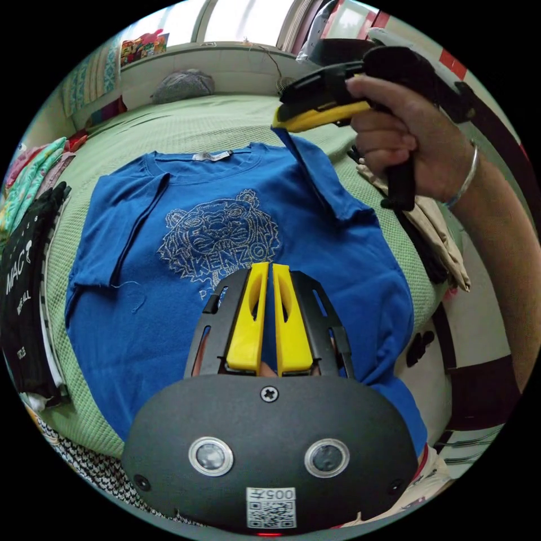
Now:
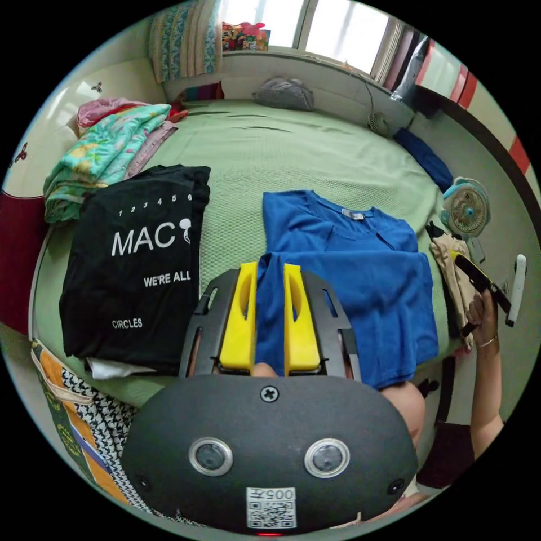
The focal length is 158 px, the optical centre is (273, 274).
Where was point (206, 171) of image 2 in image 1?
[60, 186]
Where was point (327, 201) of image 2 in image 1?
[173, 155]
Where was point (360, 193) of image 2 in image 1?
[234, 134]
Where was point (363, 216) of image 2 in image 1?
[229, 154]
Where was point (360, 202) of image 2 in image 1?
[234, 142]
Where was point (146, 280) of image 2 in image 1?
out of view
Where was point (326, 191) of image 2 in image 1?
[180, 147]
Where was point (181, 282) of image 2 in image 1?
out of view
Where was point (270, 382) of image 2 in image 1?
on the gripper
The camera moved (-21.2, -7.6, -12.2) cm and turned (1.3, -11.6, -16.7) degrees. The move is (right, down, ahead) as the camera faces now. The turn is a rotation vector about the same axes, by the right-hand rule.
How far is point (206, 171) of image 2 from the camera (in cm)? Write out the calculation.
Same point in image 1: (60, 186)
Lens distortion: too large to triangulate
Depth by eye ≈ 30.7 cm
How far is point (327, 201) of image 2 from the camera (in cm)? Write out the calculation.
Same point in image 1: (173, 155)
Lens distortion: too large to triangulate
Depth by eye ≈ 37.4 cm
